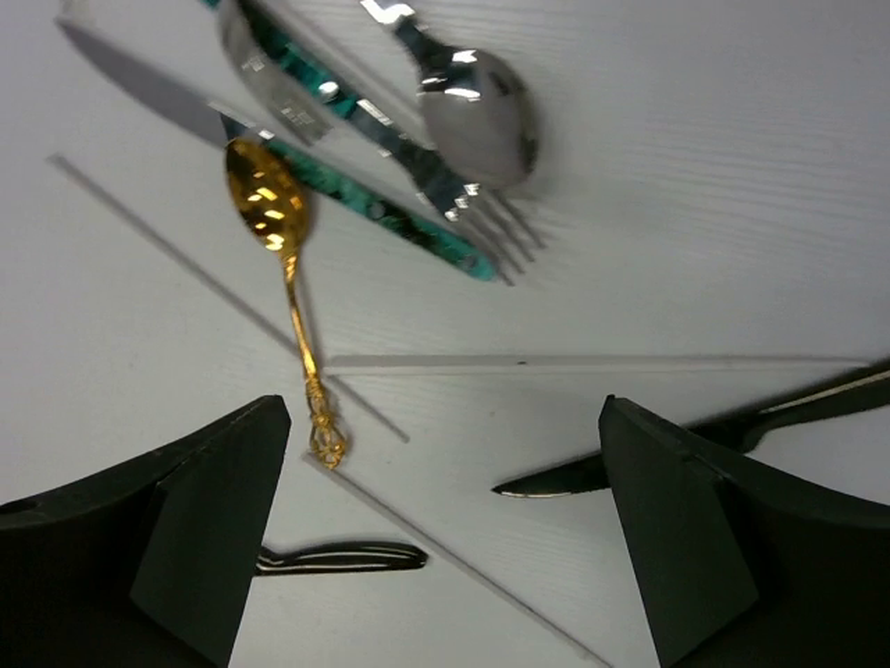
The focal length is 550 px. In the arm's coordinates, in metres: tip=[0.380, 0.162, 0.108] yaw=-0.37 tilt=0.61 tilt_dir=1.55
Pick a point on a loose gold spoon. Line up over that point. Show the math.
Loose gold spoon: at (289, 269)
Going straight down, the gripper lands at: (498, 314)
Offset right in the picture ~ -0.098 m
Offset up in the picture ~ 0.019 m
Picture right, in the arm's axes = (cos(yaw), sin(yaw)) = (cos(-0.37), sin(-0.37)) = (0.932, -0.362)
Picture up, in the arm's axes = (-sin(yaw), cos(yaw)) = (0.362, 0.932)
Move = offset right * picture right + offset up * picture up = -0.098 * (0.932, -0.362) + 0.019 * (0.362, 0.932) = (-0.084, 0.053) m
New position = tip + move = (0.380, 0.162) + (-0.084, 0.053) = (0.296, 0.215) m
Length of the move = sqrt((-0.084)**2 + 0.053**2) = 0.099 m
Already lined up (within 0.02 m)? 0.099 >= 0.02, so no
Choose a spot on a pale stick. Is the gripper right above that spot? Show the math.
Pale stick: at (556, 362)
Going straight down, the gripper lands at: (498, 314)
Offset right in the picture ~ 0.026 m
Offset up in the picture ~ -0.021 m
Picture right, in the arm's axes = (cos(yaw), sin(yaw)) = (cos(-0.37), sin(-0.37)) = (0.932, -0.362)
Picture up, in the arm's axes = (-sin(yaw), cos(yaw)) = (0.362, 0.932)
Move = offset right * picture right + offset up * picture up = 0.026 * (0.932, -0.362) + (-0.021) * (0.362, 0.932) = (0.017, -0.029) m
New position = tip + move = (0.380, 0.162) + (0.017, -0.029) = (0.397, 0.133) m
Length of the move = sqrt(0.017**2 + (-0.029)**2) = 0.034 m
Lined up (within 0.02 m)? 0.034 >= 0.02, so no
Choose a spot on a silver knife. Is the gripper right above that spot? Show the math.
Silver knife: at (125, 77)
Going straight down, the gripper lands at: (498, 314)
Offset right in the picture ~ -0.176 m
Offset up in the picture ~ 0.108 m
Picture right, in the arm's axes = (cos(yaw), sin(yaw)) = (cos(-0.37), sin(-0.37)) = (0.932, -0.362)
Picture up, in the arm's axes = (-sin(yaw), cos(yaw)) = (0.362, 0.932)
Move = offset right * picture right + offset up * picture up = -0.176 * (0.932, -0.362) + 0.108 * (0.362, 0.932) = (-0.125, 0.164) m
New position = tip + move = (0.380, 0.162) + (-0.125, 0.164) = (0.255, 0.326) m
Length of the move = sqrt((-0.125)**2 + 0.164**2) = 0.206 m
Lined up (within 0.02 m)? 0.206 >= 0.02, so no
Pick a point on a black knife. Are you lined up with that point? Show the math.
Black knife: at (568, 476)
Going straight down, the gripper lands at: (498, 314)
Offset right in the picture ~ 0.034 m
Offset up in the picture ~ -0.078 m
Picture right, in the arm's axes = (cos(yaw), sin(yaw)) = (cos(-0.37), sin(-0.37)) = (0.932, -0.362)
Picture up, in the arm's axes = (-sin(yaw), cos(yaw)) = (0.362, 0.932)
Move = offset right * picture right + offset up * picture up = 0.034 * (0.932, -0.362) + (-0.078) * (0.362, 0.932) = (0.003, -0.085) m
New position = tip + move = (0.380, 0.162) + (0.003, -0.085) = (0.383, 0.077) m
Length of the move = sqrt(0.003**2 + (-0.085)**2) = 0.085 m
Lined up (within 0.02 m)? 0.085 >= 0.02, so no
